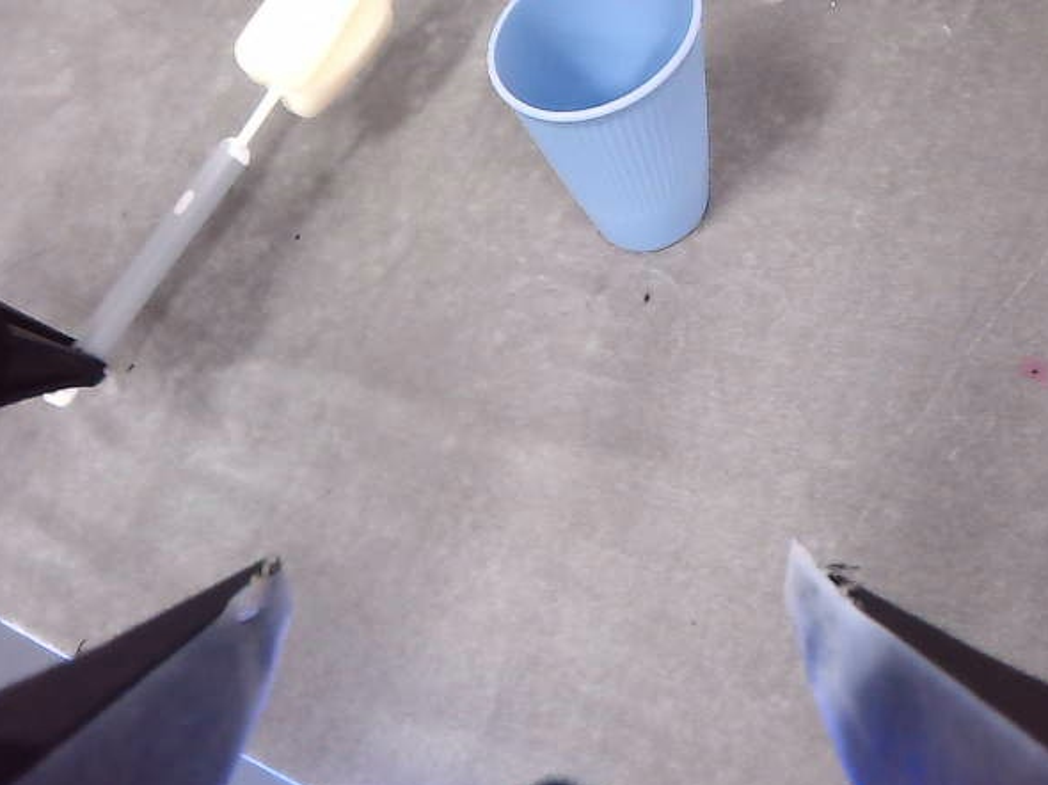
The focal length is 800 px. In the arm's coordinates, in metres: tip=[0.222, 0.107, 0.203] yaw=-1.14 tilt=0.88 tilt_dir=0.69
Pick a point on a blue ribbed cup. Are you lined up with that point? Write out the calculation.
Blue ribbed cup: at (603, 79)
Where the gripper would land if lowered vertically: (689, 720)
Error right in the picture ≈ -0.012 m
Error up in the picture ≈ 0.260 m
Picture right, in the arm's axes = (cos(yaw), sin(yaw)) = (cos(-1.14), sin(-1.14)) = (0.418, -0.909)
Picture up, in the arm's axes = (-sin(yaw), cos(yaw)) = (0.909, 0.418)
Move = error right * picture right + error up * picture up = -0.012 * (0.418, -0.909) + 0.260 * (0.909, 0.418) = (0.231, 0.120) m
New position = tip + move = (0.222, 0.107) + (0.231, 0.120) = (0.453, 0.227) m
Distance to move = sqrt(0.231^2 + 0.120^2) = 0.260 m
Lined up (within 0.02 m)? 0.260 >= 0.02, so no
